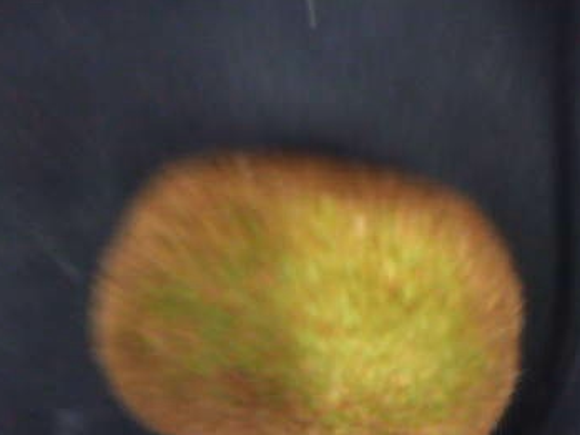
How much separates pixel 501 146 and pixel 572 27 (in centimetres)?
3.2

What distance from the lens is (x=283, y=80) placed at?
6.76 inches

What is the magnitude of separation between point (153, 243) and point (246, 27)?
0.229 ft

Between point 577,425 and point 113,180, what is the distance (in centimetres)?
11.4

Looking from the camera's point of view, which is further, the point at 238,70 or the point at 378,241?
the point at 238,70

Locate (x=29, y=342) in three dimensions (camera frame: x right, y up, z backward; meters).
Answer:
(-0.057, -0.027, -0.169)

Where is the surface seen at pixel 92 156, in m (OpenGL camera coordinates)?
(-0.045, 0.014, -0.173)

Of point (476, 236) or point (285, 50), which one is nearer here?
point (476, 236)

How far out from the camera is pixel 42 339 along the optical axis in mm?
169

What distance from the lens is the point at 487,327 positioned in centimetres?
11.8

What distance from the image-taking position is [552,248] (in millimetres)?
164

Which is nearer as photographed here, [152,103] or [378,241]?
[378,241]

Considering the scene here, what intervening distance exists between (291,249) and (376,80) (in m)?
0.066

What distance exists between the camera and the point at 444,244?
0.118 meters

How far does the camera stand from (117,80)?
0.575 ft

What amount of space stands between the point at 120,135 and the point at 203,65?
2.5 centimetres

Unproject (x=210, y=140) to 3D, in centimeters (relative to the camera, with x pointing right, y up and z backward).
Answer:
(-1.8, 1.8, -17.2)

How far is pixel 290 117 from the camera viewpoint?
17.1 cm

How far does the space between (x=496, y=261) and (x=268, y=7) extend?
0.085 m

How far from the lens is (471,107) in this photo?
16.8 cm

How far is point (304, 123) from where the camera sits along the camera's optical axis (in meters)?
0.170
